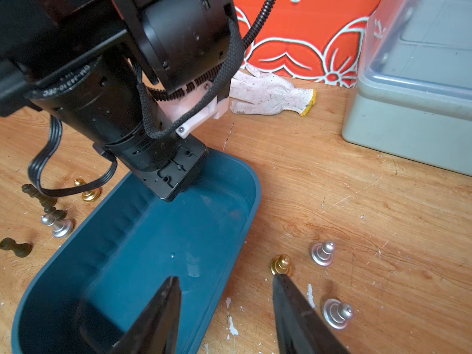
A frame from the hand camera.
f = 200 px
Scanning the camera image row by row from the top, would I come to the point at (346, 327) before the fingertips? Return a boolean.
False.

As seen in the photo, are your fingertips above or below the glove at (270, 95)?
The fingertips appear below the glove at (270, 95) in the photo.

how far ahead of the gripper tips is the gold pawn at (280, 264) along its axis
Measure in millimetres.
85mm more.

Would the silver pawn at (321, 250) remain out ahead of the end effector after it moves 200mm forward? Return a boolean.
False

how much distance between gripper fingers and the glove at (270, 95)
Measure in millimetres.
Around 394mm, I'd say.

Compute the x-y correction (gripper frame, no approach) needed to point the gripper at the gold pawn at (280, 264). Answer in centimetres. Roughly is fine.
The in-plane displacement from the gripper axis to the gold pawn at (280, 264) amounts to 6cm to the right and 9cm down.

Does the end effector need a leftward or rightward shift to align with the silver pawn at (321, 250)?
Pretty sure it's right.

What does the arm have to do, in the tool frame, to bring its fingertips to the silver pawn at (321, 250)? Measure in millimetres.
Move the gripper 112mm to the right, 94mm down and 111mm forward.

